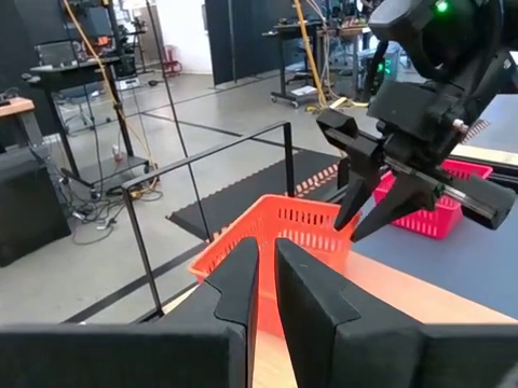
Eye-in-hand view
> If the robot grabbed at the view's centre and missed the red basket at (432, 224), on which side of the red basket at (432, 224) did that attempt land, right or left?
left
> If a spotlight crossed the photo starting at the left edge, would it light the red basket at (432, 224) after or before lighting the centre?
after
